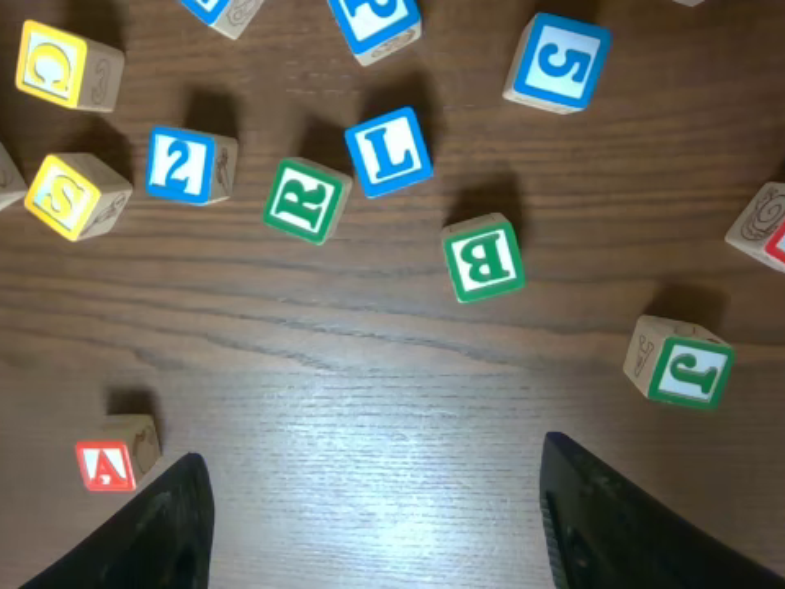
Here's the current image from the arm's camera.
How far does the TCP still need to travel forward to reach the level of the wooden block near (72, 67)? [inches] 6.8 inches along the approach axis.
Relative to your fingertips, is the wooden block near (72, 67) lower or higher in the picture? The wooden block near (72, 67) is higher in the picture.
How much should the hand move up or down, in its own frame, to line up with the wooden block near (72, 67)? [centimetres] In the tool frame, the vertical correction needed to align with the wooden block near (72, 67) is 6.5 centimetres up.
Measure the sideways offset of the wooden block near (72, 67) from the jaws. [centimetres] Roughly 12.5 centimetres left for the wooden block near (72, 67).
